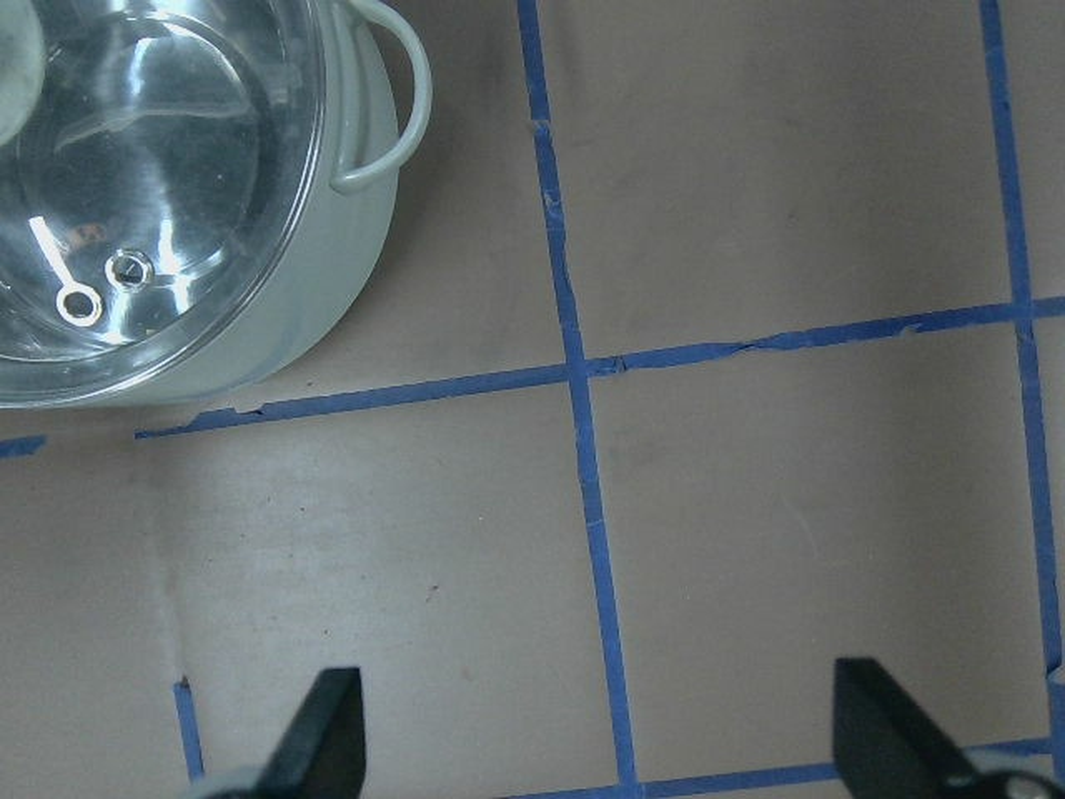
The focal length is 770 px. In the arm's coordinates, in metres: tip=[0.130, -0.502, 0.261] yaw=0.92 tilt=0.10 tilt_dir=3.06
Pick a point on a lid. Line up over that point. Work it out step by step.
Lid: pixel (160, 120)
Where the gripper would land: (588, 502)
Offset right in the picture ≈ -0.197 m
Offset up in the picture ≈ 0.189 m
Picture right, in the arm's axes = (cos(yaw), sin(yaw)) = (cos(0.92), sin(0.92)) = (0.606, 0.796)
Picture up, in the arm's axes = (-sin(yaw), cos(yaw)) = (-0.796, 0.606)
Move = offset right × picture right + offset up × picture up = -0.197 × (0.606, 0.796) + 0.189 × (-0.796, 0.606) = (-0.270, -0.042) m
Goal = tip + move = (0.130, -0.502) + (-0.270, -0.042) = (-0.140, -0.544) m
Length of the move = √((-0.270)² + (-0.042)²) = 0.273 m
Lined up already (within 0.02 m)? 0.273 ≥ 0.02, so no
